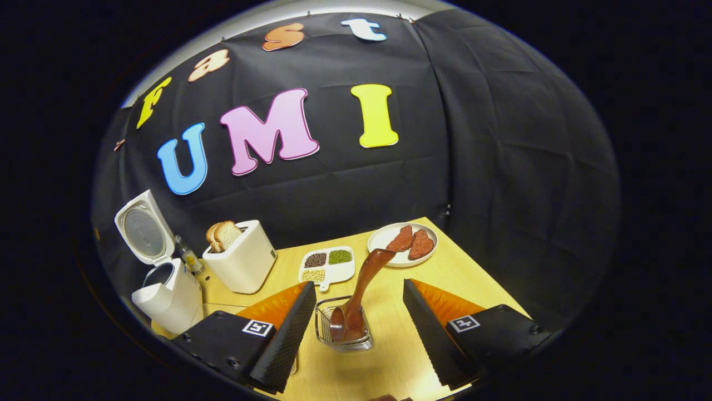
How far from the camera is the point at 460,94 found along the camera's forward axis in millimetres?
543

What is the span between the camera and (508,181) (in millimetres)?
505

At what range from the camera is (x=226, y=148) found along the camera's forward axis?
516 millimetres

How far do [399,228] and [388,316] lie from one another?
0.33 metres

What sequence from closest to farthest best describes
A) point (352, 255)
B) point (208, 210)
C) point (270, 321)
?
1. point (270, 321)
2. point (352, 255)
3. point (208, 210)

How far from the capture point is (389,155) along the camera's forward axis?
2.207ft

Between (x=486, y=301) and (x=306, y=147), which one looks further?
(x=306, y=147)

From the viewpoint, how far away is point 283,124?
54.6cm

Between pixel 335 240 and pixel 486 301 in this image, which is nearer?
pixel 486 301

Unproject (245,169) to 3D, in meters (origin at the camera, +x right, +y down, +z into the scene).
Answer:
(-0.422, -0.154, 0.565)

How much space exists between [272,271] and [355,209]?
41.2 centimetres

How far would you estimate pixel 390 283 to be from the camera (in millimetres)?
361

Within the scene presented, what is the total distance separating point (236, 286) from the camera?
351 millimetres

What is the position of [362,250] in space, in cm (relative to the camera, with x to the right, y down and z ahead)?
(1.7, 15.1, 50.6)

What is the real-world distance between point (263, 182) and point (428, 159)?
0.69 m

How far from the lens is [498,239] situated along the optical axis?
59.7cm

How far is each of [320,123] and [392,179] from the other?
37.9 centimetres

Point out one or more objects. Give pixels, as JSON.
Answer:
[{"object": "holder", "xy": [322, 325]}]
